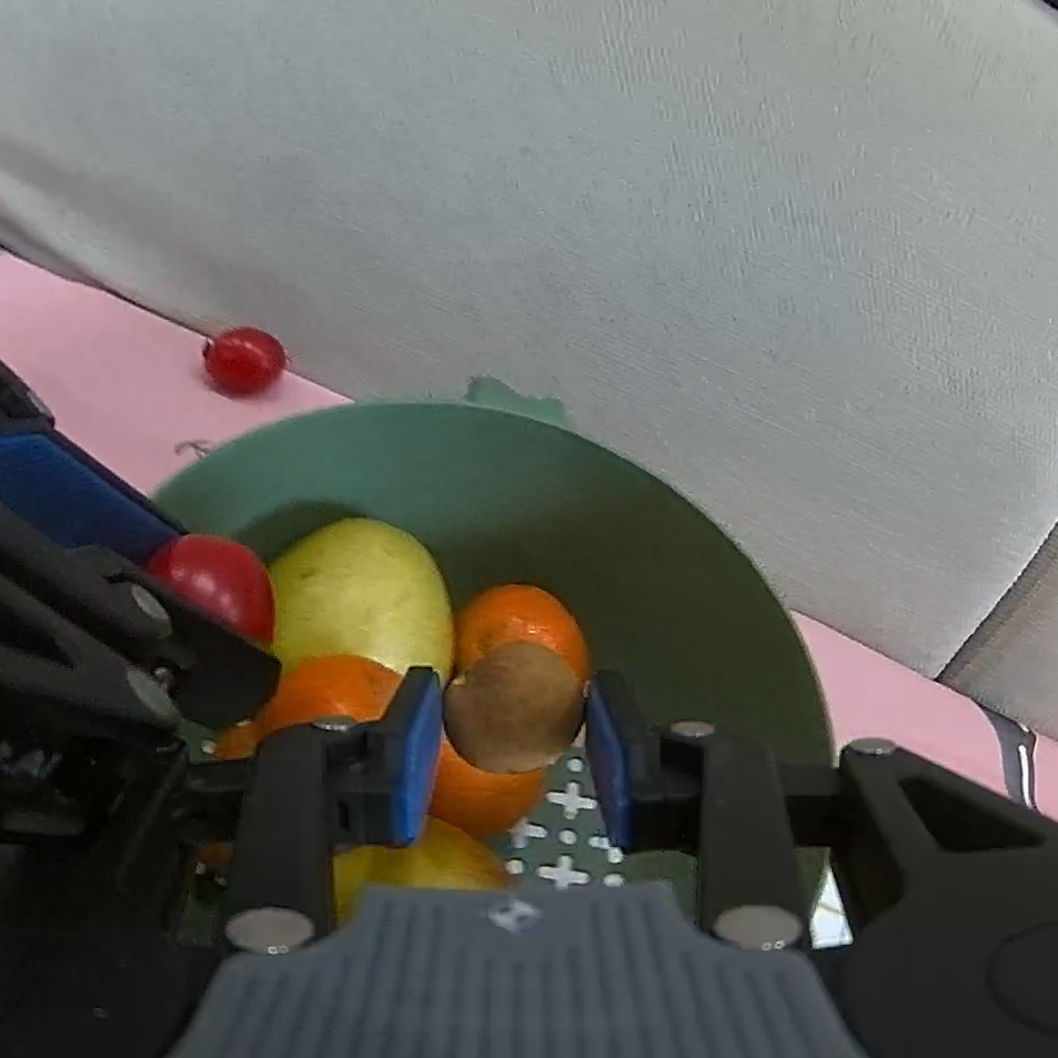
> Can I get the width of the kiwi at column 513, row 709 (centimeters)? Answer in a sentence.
The breadth of the kiwi at column 513, row 709 is about 2.4 cm.
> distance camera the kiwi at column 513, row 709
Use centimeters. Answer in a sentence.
The z-distance from the camera to the kiwi at column 513, row 709 is 13.7 cm.
